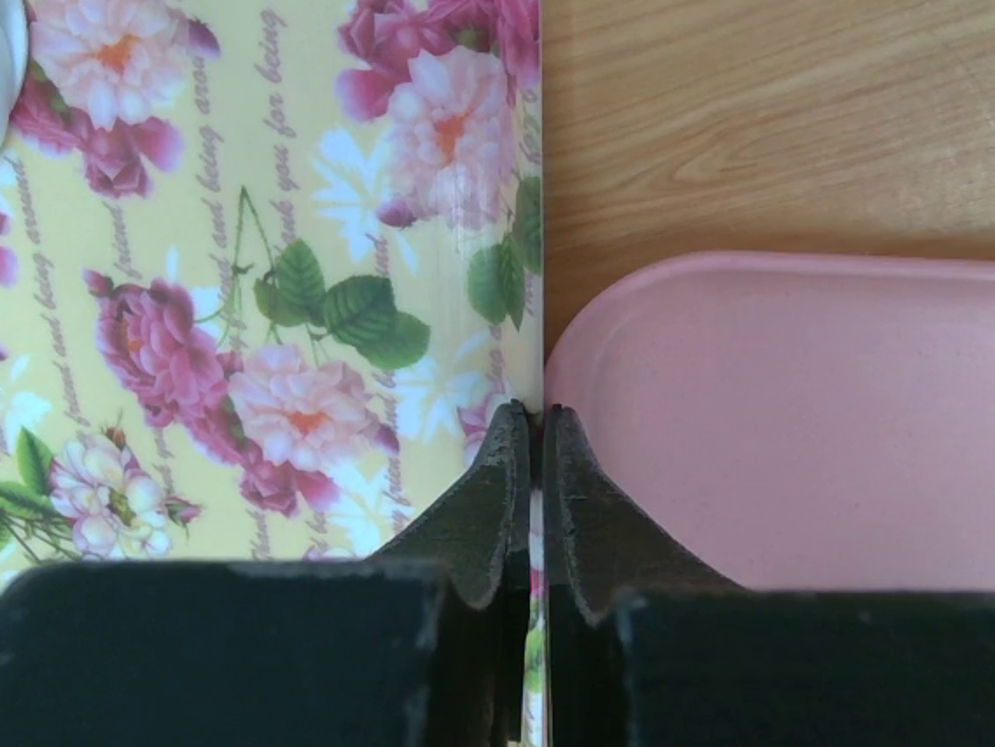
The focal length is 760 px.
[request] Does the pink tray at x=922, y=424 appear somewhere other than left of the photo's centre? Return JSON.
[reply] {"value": "yes"}
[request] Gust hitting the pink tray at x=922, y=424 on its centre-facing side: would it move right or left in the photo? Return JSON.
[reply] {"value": "right"}
